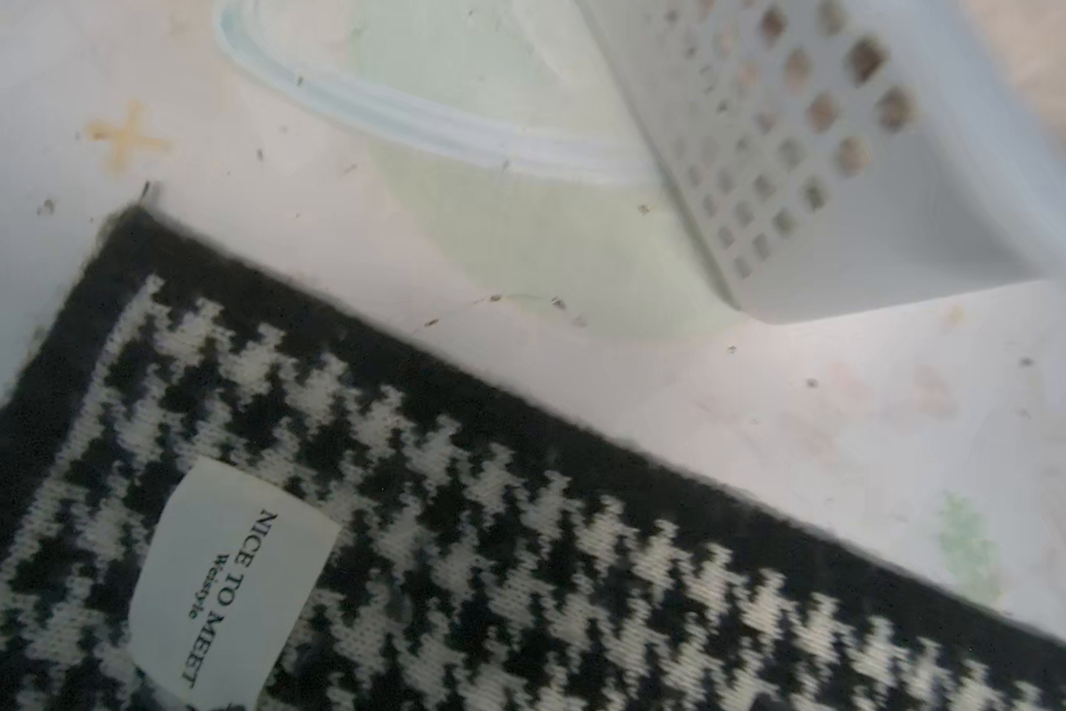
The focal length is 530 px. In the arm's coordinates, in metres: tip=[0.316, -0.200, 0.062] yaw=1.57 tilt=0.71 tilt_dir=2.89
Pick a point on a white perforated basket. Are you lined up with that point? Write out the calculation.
White perforated basket: at (779, 114)
Spot straight below the gripper: (460, 645)
Error right in the picture: about 0.057 m
Error up in the picture: about 0.108 m
Picture right, in the arm's axes = (cos(yaw), sin(yaw)) = (cos(1.57), sin(1.57)) = (0.001, 1.000)
Picture up, in the arm's axes = (-sin(yaw), cos(yaw)) = (-1.000, 0.001)
Move = error right * picture right + error up * picture up = 0.057 * (0.001, 1.000) + 0.108 * (-1.000, 0.001) = (-0.108, 0.057) m
Target = tip + move = (0.316, -0.200) + (-0.108, 0.057) = (0.208, -0.143) m
Distance to move = sqrt((-0.108)^2 + 0.057^2) = 0.122 m
Lined up (within 0.02 m)? 0.122 >= 0.02, so no
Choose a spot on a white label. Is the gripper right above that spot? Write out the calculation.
White label: at (231, 588)
Spot straight below the gripper: (460, 645)
Error right in the picture: about -0.060 m
Error up in the picture: about 0.016 m
Picture right, in the arm's axes = (cos(yaw), sin(yaw)) = (cos(1.57), sin(1.57)) = (0.001, 1.000)
Picture up, in the arm's axes = (-sin(yaw), cos(yaw)) = (-1.000, 0.001)
Move = error right * picture right + error up * picture up = -0.060 * (0.001, 1.000) + 0.016 * (-1.000, 0.001) = (-0.016, -0.060) m
Target = tip + move = (0.316, -0.200) + (-0.016, -0.060) = (0.300, -0.260) m
Distance to move = sqrt((-0.016)^2 + (-0.060)^2) = 0.062 m
Lined up (within 0.02 m)? 0.062 >= 0.02, so no
